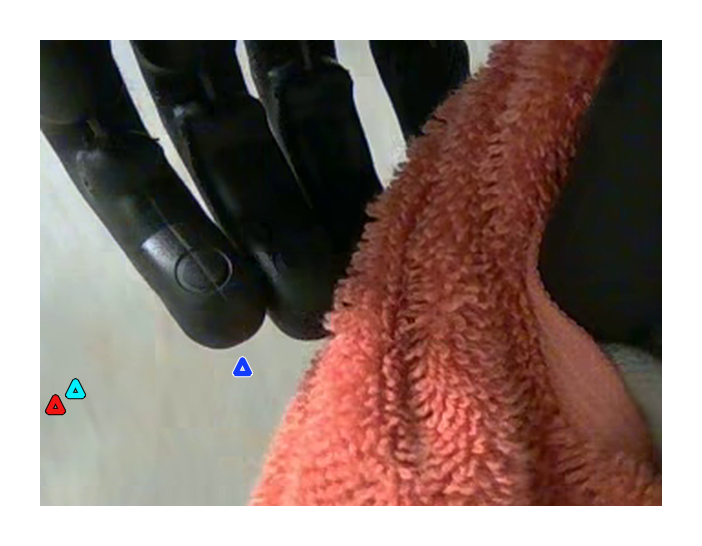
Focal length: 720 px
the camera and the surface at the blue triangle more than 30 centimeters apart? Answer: yes
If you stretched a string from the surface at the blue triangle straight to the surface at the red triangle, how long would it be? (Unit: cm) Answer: 16.2
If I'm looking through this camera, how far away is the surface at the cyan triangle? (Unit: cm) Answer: 58.0
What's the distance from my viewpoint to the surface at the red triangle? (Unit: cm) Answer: 58.2
